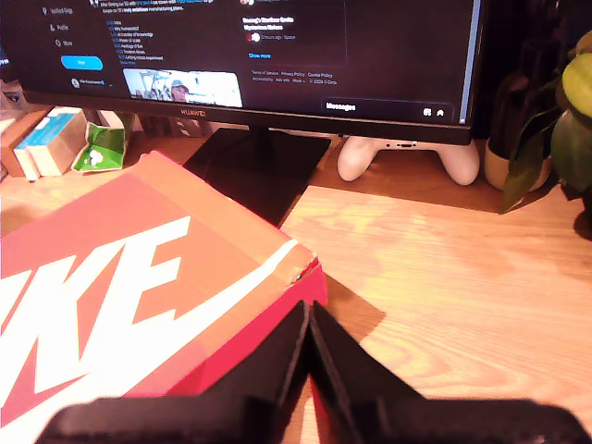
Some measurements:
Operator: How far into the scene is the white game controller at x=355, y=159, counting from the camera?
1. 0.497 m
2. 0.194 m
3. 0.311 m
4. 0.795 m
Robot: 1
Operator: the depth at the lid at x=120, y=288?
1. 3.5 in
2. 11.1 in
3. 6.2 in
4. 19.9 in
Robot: 2
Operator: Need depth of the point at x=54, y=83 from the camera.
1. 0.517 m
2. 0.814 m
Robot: 1
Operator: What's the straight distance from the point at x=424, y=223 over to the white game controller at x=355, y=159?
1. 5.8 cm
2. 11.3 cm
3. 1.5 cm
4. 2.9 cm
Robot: 2
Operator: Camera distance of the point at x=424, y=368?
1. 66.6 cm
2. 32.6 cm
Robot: 2
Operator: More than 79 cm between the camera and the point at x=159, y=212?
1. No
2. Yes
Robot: 1
